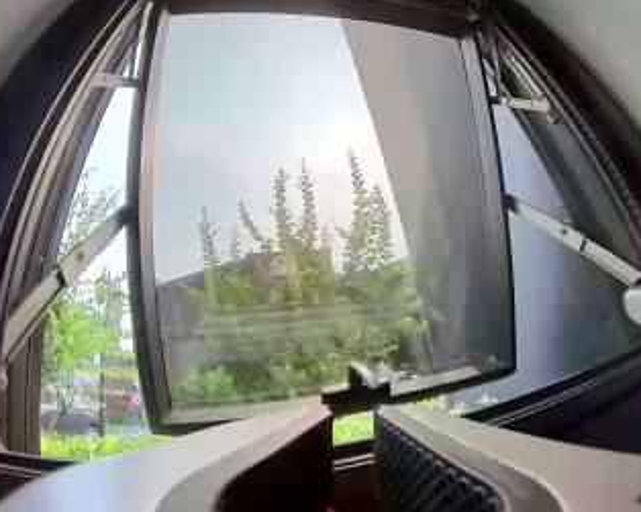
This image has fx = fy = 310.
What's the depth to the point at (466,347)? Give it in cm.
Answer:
57.4 cm
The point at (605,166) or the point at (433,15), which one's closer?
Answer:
The point at (605,166)
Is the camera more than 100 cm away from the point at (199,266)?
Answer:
No
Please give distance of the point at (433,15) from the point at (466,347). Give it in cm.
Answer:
72.4 cm
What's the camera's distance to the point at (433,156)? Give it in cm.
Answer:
57.0 cm
